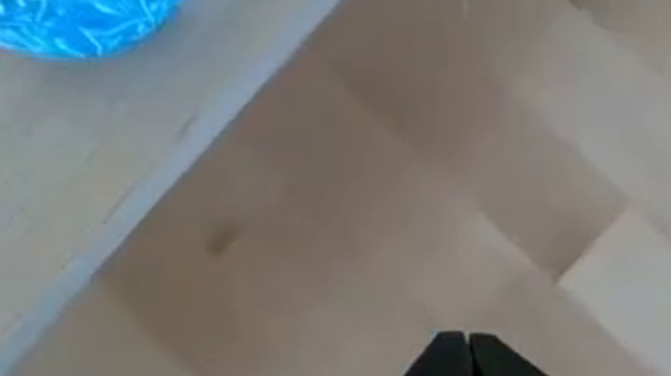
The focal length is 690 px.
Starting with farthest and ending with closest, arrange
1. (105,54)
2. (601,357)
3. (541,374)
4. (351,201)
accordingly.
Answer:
(351,201) → (601,357) → (105,54) → (541,374)

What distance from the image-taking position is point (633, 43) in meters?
0.289

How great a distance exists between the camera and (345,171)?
310mm

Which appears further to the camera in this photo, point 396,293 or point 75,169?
point 396,293

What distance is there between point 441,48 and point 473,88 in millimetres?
23

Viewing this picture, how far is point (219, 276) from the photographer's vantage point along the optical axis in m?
0.316

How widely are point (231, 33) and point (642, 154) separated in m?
0.191

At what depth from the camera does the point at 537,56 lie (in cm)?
29.8

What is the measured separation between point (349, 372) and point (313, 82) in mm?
130

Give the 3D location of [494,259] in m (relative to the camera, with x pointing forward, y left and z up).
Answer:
(0.289, -0.068, -0.031)

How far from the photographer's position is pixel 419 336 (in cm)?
29.2

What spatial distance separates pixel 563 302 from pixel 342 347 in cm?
9.7

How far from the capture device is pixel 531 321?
28.2cm

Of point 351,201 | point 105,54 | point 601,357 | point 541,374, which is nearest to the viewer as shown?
point 541,374

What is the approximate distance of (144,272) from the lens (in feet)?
1.065

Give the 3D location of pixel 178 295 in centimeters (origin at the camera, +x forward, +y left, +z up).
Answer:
(31.9, 7.0, -4.9)

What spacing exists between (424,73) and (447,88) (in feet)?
0.041

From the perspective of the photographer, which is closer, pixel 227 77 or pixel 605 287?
pixel 227 77

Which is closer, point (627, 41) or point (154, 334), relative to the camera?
point (627, 41)

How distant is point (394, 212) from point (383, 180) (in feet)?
0.049

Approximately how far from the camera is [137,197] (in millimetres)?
170

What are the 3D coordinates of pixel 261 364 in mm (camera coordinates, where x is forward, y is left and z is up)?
(306, 32, -78)

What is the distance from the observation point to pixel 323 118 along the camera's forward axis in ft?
1.035
